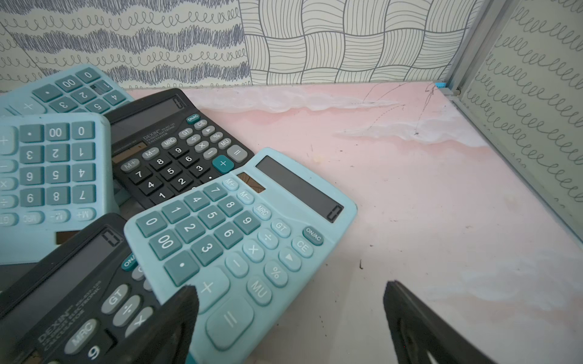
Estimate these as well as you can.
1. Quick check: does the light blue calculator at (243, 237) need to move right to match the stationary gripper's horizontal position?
Yep.
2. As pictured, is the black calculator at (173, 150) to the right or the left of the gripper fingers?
left
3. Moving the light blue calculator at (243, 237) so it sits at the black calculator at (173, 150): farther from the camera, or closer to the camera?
farther
